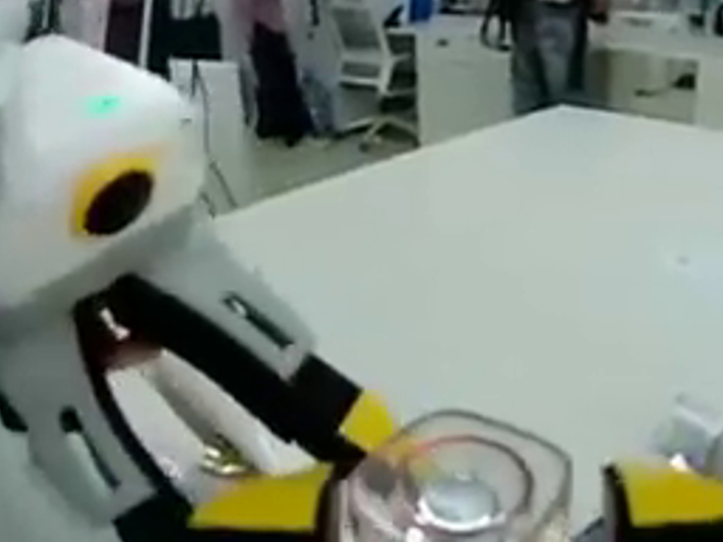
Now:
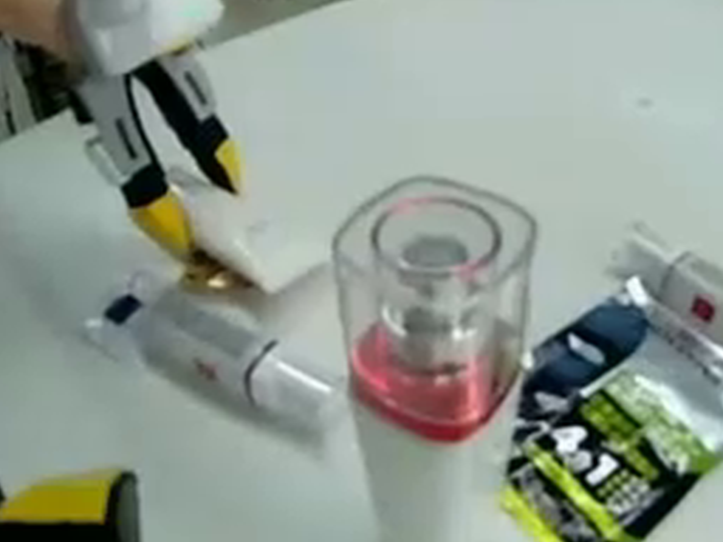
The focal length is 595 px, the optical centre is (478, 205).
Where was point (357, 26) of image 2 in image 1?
[388, 194]
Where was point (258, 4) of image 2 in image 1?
[293, 158]
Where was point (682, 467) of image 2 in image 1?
out of view
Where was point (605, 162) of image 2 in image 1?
[645, 330]
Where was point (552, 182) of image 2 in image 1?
[590, 355]
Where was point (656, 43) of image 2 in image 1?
[691, 196]
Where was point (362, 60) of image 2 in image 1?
[395, 228]
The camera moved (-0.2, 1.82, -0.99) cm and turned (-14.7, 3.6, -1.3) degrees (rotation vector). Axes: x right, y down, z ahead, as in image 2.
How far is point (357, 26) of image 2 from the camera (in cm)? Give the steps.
In image 1: (388, 194)
Lens distortion: too large to triangulate
Depth ~ 72.3 cm
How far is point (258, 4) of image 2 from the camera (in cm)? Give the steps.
In image 1: (293, 158)
Lens distortion: too large to triangulate
Depth ~ 302.6 cm
